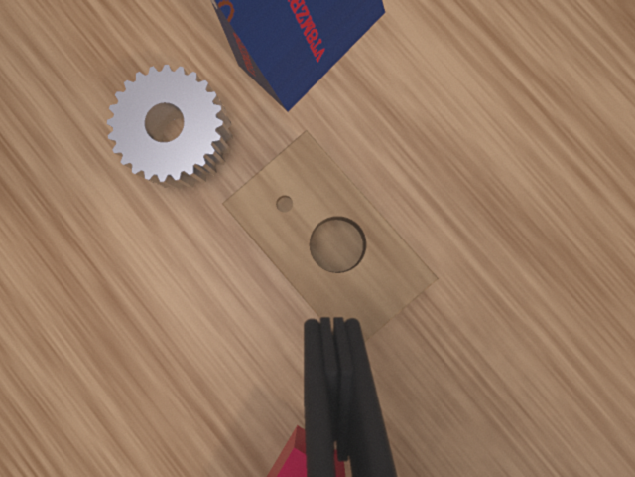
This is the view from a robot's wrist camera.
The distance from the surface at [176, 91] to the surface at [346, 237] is 7.6 centimetres.
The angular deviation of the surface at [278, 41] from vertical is 27°.
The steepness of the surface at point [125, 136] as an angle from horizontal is 0°.
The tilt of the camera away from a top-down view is 3°.
